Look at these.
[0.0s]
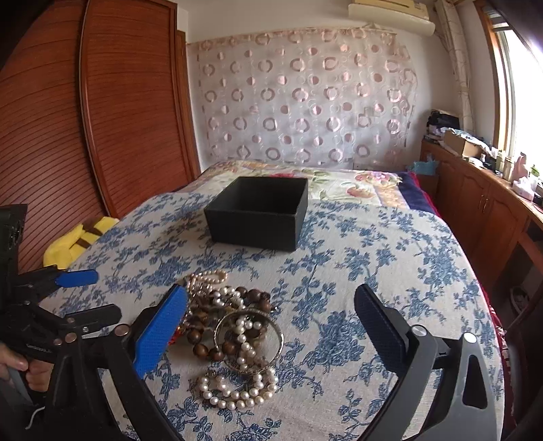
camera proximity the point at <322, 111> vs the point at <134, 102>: The point at <134, 102>.
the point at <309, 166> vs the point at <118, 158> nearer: The point at <118, 158>.
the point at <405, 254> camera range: 24.7 cm.
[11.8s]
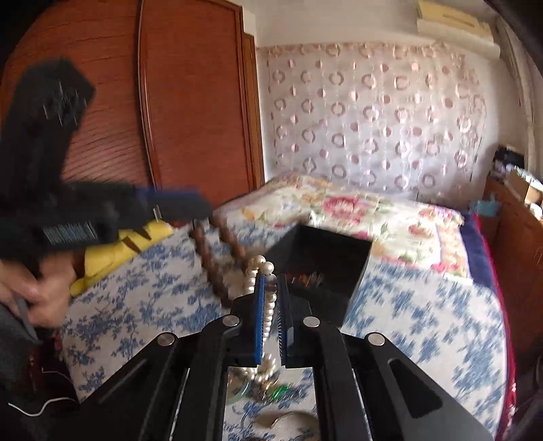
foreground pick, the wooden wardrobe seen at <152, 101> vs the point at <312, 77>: The wooden wardrobe seen at <152, 101>.
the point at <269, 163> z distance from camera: 238.9 cm.
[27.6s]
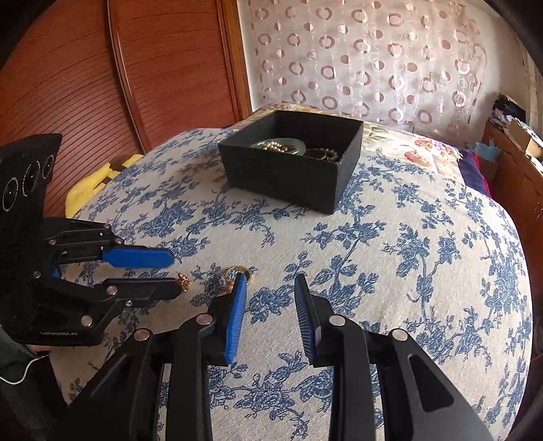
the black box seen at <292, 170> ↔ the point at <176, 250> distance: 12.9 cm.
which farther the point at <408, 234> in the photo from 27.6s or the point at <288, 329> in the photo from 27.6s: The point at <408, 234> in the photo from 27.6s.
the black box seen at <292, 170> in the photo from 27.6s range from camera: 17.6 cm.
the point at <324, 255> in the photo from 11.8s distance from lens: 33.0 cm.
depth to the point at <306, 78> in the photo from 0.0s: 159.9 cm.
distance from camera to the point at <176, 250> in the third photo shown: 18.3 cm.
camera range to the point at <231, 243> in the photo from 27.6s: 18.2 cm.
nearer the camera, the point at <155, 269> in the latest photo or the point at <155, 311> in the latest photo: The point at <155, 311> in the latest photo.
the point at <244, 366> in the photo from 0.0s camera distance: 14.8 cm.
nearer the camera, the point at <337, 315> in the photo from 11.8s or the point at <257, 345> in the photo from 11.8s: The point at <257, 345> in the photo from 11.8s.
